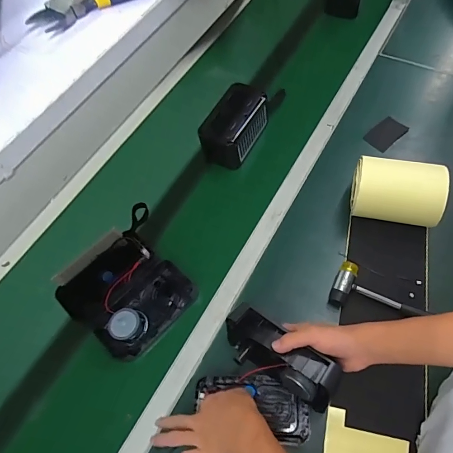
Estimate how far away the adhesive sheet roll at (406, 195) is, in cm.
70.1
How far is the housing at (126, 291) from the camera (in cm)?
67.8
